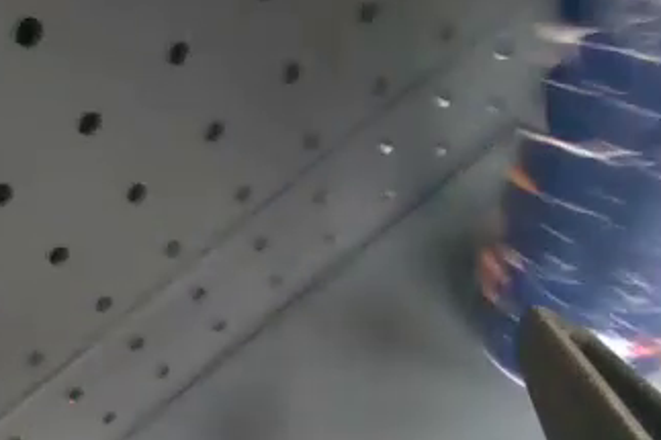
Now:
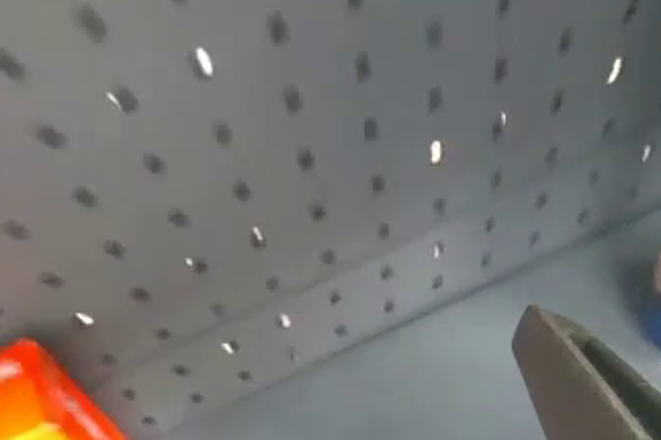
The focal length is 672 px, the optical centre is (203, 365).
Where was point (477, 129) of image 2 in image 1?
[182, 142]
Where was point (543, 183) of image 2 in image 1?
[315, 175]
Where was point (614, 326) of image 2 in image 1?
[450, 337]
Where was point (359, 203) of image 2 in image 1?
[41, 286]
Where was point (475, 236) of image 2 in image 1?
[246, 262]
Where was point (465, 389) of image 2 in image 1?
out of view
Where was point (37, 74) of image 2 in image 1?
out of view
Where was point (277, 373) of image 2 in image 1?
out of view
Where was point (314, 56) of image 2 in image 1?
out of view
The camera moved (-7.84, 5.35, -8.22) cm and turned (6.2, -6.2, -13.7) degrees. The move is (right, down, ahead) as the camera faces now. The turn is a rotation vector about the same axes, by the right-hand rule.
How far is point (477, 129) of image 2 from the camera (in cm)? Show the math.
In image 1: (182, 142)
Lens distortion: small
Corrected for the turn = (182, 142) rotated by (-6.2, 6.2, 13.7) degrees = (298, 228)
Parallax in x = 298 - 477 = -179 px
Pixels from centre = 298 - 203 = 95 px
Depth = (focal length * move right - pixels from centre * move ahead) / parallax = (672 * (-7.84) - 95 * (-8.22)) / (-179) = (-5268.48 - (-780.9)) / (-179) = -4487.58 / (-179) = 25.1 cm
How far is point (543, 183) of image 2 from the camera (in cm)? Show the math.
In image 1: (315, 175)
Lens distortion: small
Corrected for the turn = (315, 175) rotated by (-6.2, 6.2, 13.7) degrees = (421, 287)
Parallax in x = 421 - 543 = -122 px
Pixels from centre = 421 - 203 = 218 px
Depth = (focal length * move right - pixels from centre * move ahead) / parallax = (672 * (-7.84) - 218 * (-8.22)) / (-122) = (-5268.48 - (-1791.96)) / (-122) = -3476.52 / (-122) = 28.5 cm
